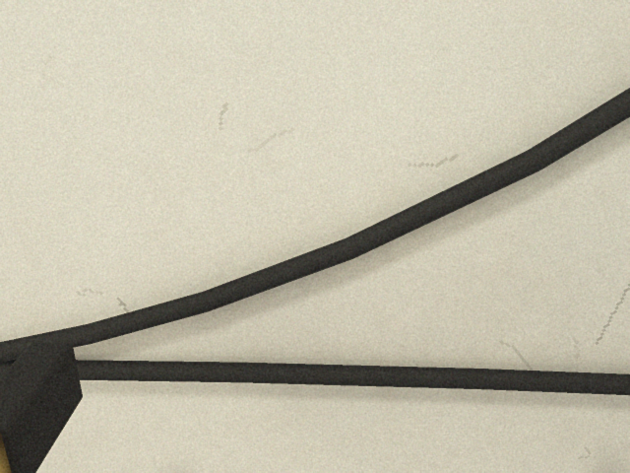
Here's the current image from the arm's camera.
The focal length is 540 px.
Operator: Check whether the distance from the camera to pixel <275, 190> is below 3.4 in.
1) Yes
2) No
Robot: 2
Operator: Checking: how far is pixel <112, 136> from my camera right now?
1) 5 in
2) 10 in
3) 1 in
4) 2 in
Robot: 1
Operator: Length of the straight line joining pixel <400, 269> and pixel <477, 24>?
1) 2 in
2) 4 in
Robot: 1
